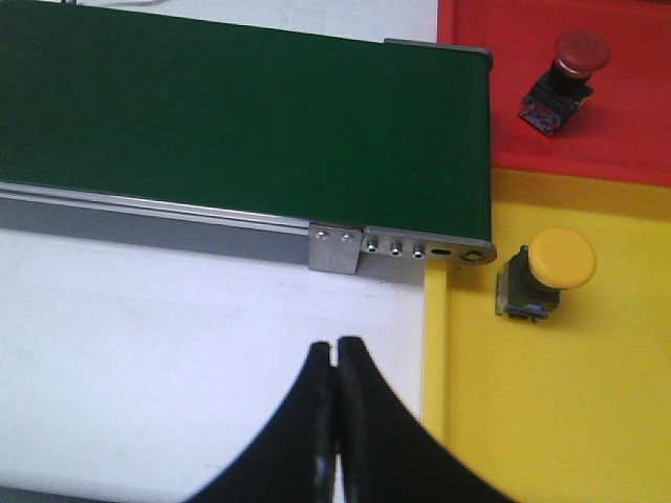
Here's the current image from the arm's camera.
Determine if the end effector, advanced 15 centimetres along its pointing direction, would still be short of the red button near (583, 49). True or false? true
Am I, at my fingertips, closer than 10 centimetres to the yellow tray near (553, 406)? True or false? false
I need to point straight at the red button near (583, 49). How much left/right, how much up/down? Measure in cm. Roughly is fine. 17 to the right and 7 up
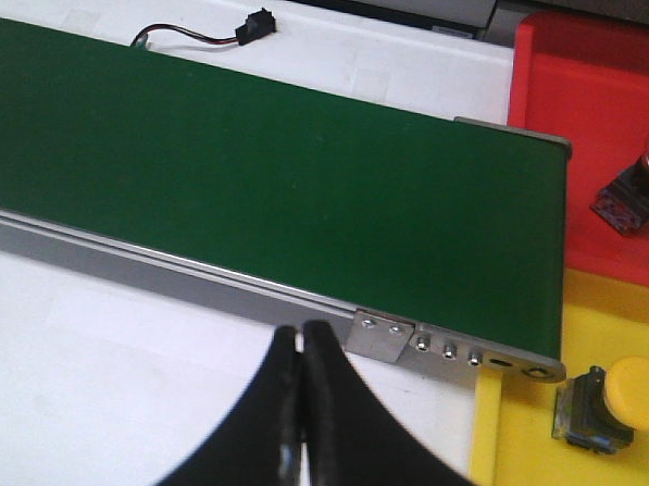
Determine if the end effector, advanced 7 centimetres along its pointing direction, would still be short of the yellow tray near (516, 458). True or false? true
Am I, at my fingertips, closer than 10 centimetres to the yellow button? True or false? false
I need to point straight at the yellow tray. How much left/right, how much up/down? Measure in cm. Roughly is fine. 13 to the right and 17 down
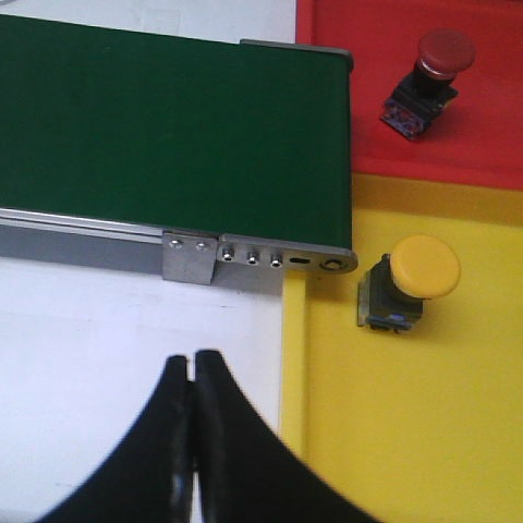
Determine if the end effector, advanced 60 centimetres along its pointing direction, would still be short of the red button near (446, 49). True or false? false
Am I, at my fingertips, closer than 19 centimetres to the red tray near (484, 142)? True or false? false
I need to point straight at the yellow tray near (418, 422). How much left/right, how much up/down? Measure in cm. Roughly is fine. 14 to the right and 15 down
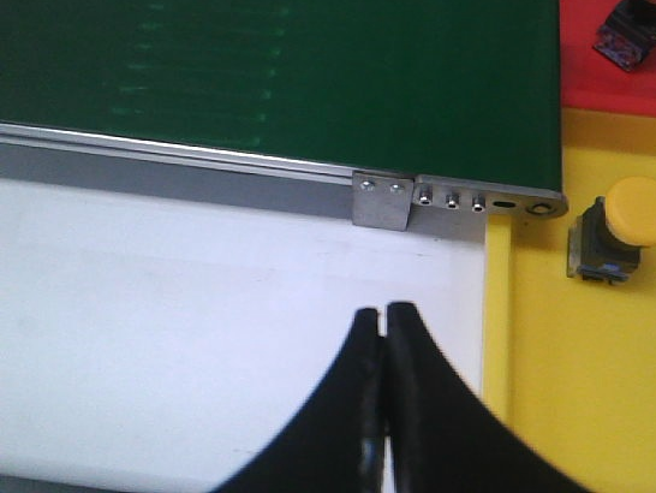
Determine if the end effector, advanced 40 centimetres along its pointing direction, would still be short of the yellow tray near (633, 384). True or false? false
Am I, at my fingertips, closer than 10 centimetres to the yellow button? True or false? false
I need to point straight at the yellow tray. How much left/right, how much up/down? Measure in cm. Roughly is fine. 14 to the right and 15 down
